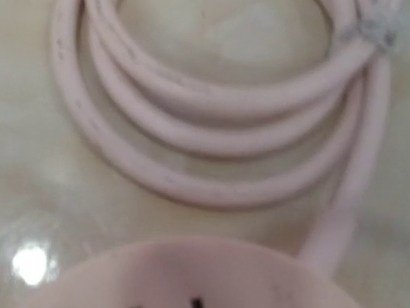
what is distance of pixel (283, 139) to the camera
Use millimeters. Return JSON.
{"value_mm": 138}
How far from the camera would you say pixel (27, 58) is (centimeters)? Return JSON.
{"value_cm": 13.2}
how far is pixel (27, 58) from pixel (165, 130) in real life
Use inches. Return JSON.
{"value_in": 1.7}
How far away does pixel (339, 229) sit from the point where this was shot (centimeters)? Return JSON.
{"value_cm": 13.4}
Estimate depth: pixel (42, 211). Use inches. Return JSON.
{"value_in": 4.8}
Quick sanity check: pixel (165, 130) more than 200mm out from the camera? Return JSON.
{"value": false}
